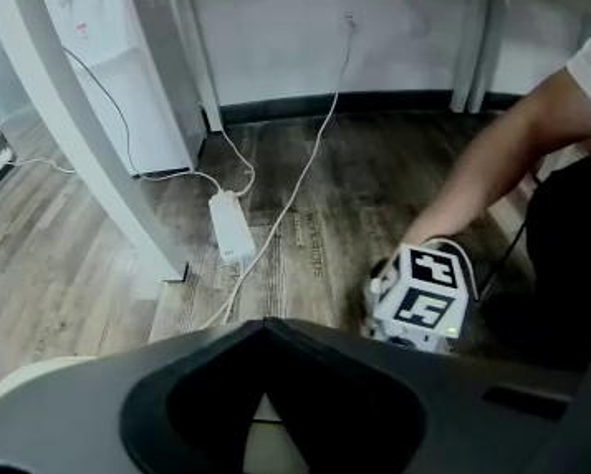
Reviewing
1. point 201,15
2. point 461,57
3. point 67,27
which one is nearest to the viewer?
point 67,27

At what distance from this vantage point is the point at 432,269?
0.256 metres

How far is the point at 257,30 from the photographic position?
71.2 cm

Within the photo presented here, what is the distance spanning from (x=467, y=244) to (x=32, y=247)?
1.376 m

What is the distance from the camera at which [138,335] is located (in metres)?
0.484

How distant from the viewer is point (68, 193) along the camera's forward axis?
80.3 cm

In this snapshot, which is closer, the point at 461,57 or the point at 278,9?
the point at 278,9

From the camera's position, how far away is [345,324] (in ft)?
1.650

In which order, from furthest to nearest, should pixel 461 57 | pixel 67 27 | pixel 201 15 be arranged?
pixel 461 57, pixel 201 15, pixel 67 27

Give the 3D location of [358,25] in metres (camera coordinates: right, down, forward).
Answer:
(0.257, -0.757, 0.724)

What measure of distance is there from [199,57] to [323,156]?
0.590 meters

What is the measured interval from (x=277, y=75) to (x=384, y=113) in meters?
0.498

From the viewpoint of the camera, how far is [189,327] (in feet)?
1.644

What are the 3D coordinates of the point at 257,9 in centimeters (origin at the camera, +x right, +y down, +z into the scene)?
(-11.0, -78.4, 64.9)

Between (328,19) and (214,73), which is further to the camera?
(214,73)

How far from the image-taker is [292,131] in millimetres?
937

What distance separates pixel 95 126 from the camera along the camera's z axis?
10.38 inches

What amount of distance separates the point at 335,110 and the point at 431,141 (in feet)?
1.357

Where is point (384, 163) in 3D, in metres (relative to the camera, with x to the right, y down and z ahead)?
(0.301, -0.237, 0.797)

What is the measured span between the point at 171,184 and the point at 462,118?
1.270 meters

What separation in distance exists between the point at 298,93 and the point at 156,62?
0.580m

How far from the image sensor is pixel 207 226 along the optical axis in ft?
2.208

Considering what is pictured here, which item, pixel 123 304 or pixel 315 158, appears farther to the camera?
pixel 315 158
